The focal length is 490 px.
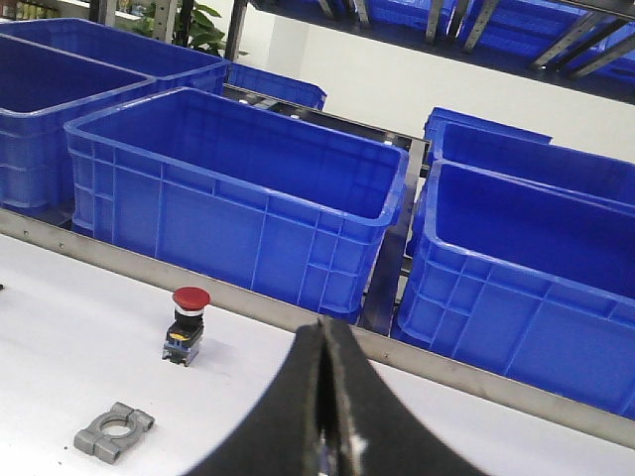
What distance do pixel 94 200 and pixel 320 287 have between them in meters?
0.320

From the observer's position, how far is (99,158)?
617 mm

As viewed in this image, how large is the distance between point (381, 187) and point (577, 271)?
0.359 metres

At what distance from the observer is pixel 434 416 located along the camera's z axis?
54.8cm

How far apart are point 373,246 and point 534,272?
0.178 metres

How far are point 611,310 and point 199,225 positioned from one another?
1.589 ft

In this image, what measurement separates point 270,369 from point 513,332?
0.285m

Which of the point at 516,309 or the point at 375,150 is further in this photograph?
the point at 375,150

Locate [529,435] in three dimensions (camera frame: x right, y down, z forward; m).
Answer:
(0.242, 0.236, 0.556)

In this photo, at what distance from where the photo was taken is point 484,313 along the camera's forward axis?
0.573 m

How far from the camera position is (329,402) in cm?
9.1

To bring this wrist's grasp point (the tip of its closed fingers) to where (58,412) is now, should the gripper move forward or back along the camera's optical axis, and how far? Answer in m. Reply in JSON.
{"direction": "forward", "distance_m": 0.313}

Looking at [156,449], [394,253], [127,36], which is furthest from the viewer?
[127,36]

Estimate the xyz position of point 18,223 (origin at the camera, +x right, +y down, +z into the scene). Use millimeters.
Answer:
(-412, -4, 686)

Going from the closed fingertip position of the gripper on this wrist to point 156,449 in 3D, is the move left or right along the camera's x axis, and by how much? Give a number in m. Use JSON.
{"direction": "left", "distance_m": 0.137}

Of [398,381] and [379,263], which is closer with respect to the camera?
[398,381]

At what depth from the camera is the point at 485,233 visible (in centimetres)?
85.0

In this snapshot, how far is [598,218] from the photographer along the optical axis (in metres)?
0.795

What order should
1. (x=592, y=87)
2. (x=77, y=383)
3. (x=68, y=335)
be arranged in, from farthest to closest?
1. (x=592, y=87)
2. (x=68, y=335)
3. (x=77, y=383)

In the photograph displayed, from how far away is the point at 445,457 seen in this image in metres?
0.064

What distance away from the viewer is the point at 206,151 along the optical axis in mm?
913

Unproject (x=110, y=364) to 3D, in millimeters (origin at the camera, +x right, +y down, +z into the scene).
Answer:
(-207, 140, 501)

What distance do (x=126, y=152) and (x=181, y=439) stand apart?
1.134ft

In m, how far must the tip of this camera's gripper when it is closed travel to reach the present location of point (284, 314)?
0.527

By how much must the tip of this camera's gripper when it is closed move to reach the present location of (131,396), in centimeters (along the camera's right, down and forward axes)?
(-17.7, 12.9, 35.1)

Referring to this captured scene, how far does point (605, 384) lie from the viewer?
570 millimetres
